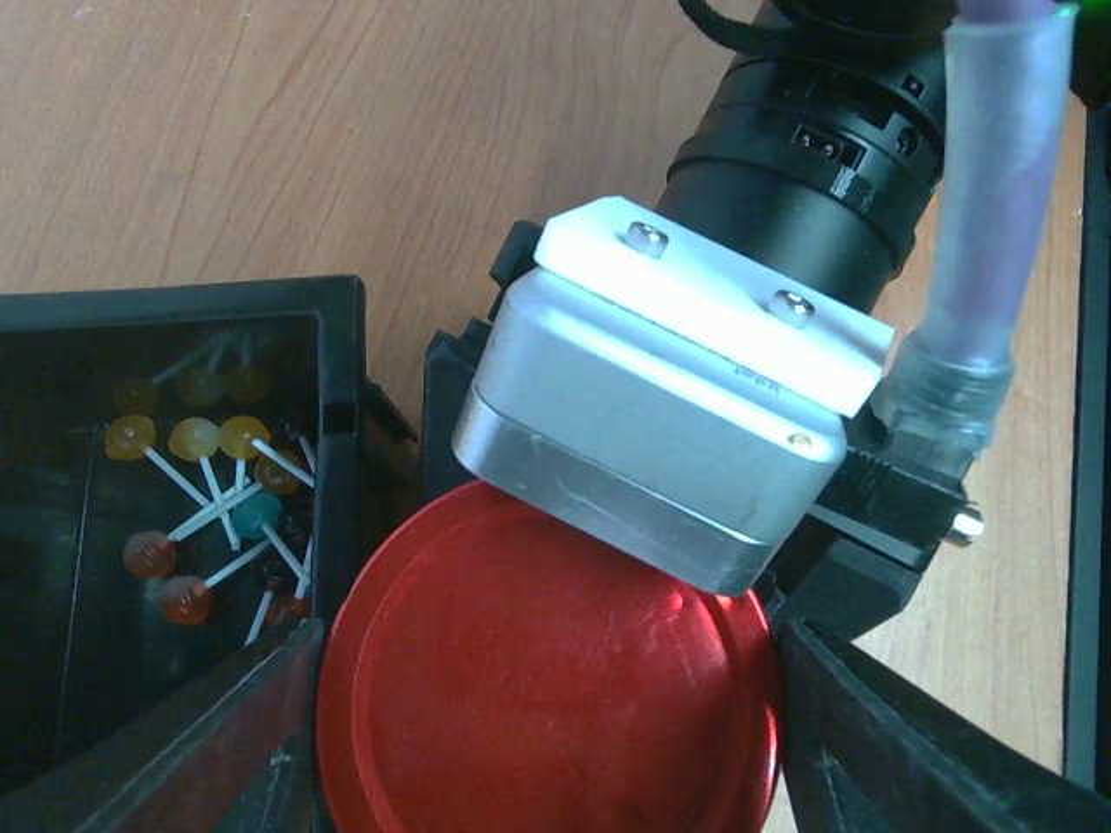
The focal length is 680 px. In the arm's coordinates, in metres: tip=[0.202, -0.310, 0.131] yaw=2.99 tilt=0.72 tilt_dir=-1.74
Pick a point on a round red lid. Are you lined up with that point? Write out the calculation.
Round red lid: at (523, 677)
Spot straight below the gripper: (554, 664)
Error right in the picture ~ -0.004 m
Error up in the picture ~ -0.001 m
Picture right, in the arm's axes = (cos(yaw), sin(yaw)) = (cos(2.99), sin(2.99)) = (-0.989, 0.151)
Picture up, in the arm's axes = (-sin(yaw), cos(yaw)) = (-0.151, -0.989)
Move = error right * picture right + error up * picture up = -0.004 * (-0.989, 0.151) + (-0.001) * (-0.151, -0.989) = (0.004, 0.000) m
Target = tip + move = (0.202, -0.310) + (0.004, 0.000) = (0.206, -0.310) m
Length of the move = sqrt(0.004**2 + 0.000**2) = 0.004 m
Lined up (within 0.02 m)? 0.004 < 0.02, so yes
